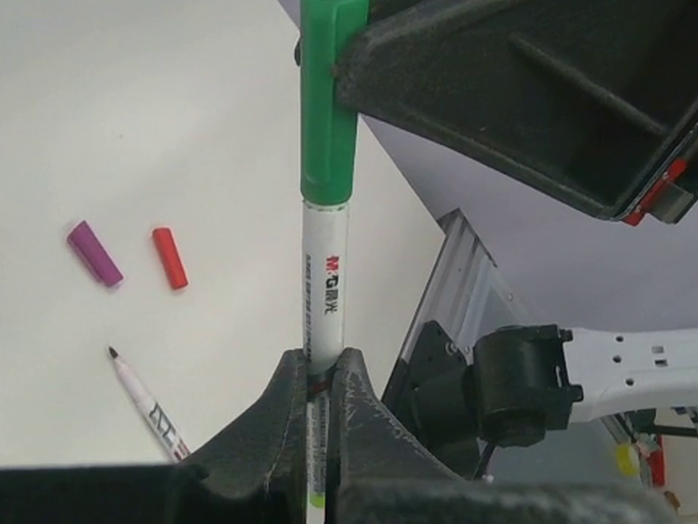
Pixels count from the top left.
Range to the spot at pixel (333, 128)? A rough figure will do. -> 11 centimetres
Range to the spot at pixel (649, 87)? A rough figure will do. -> 13 centimetres
Range to the spot at pixel (650, 26)? A rough figure will do. -> 12 centimetres
Range to the spot at pixel (269, 80)? A rough figure will do. -> 54 centimetres
Range to the spot at pixel (212, 57)? A rough figure will do. -> 49 centimetres
Range to the spot at pixel (420, 262)? A rough figure will do. -> 63 centimetres
